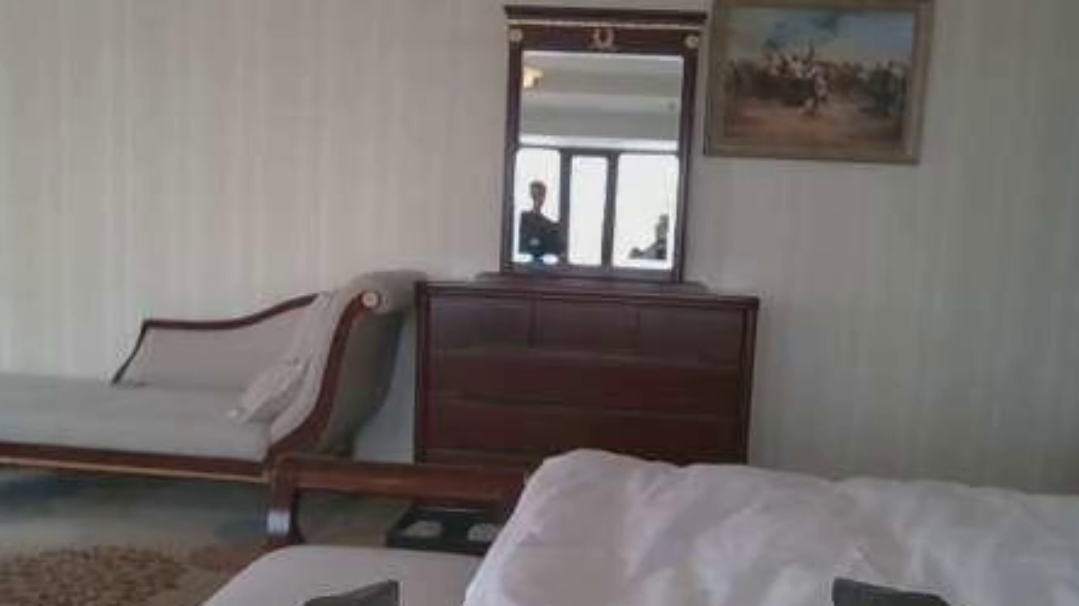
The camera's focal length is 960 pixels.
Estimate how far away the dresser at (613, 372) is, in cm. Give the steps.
Physical size ≈ 112.7 cm
Opposite edges: (417, 368), (751, 375)
Size in pixels = √((751 - 417)² + (375 - 368)²) = 334 px
Distance from the camera = focal length · physical size / size in pixels = 960 · 112.7 / 334 = 323.9 cm
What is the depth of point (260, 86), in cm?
361.5
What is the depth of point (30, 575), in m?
2.661
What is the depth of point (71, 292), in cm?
373.5
